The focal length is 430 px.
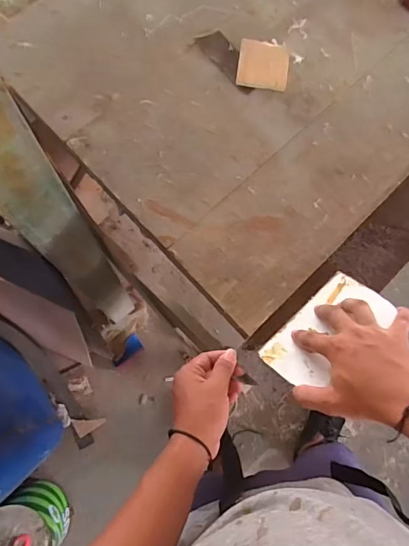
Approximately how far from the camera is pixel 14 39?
601mm

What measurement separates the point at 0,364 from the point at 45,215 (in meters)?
0.748

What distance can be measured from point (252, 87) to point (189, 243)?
0.248 metres

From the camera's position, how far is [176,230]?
0.549 metres

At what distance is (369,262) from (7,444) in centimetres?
77.7

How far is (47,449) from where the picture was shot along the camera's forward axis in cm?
112.5

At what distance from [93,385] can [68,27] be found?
977 millimetres

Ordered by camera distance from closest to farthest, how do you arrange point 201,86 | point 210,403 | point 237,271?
point 210,403, point 237,271, point 201,86

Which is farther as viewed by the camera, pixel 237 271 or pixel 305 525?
pixel 237 271

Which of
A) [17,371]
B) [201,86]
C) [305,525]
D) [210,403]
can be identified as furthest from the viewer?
[17,371]

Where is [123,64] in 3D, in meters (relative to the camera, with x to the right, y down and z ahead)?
(-0.114, -0.296, 0.610)

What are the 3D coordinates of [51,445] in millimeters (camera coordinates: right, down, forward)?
(-404, 456, 1139)

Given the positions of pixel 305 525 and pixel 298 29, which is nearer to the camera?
pixel 305 525

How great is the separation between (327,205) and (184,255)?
20.2 cm

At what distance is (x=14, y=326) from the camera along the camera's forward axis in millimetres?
1254

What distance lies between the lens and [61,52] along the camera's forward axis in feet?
1.990

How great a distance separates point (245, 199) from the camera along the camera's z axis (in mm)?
570

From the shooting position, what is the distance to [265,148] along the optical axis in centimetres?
58.8

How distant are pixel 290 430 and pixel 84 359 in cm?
64.1

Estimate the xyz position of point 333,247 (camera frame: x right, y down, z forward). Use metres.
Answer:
(0.166, -0.033, 0.555)

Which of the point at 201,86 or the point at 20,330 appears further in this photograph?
the point at 20,330

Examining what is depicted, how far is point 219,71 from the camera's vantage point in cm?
61.4

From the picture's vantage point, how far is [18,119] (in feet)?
1.227
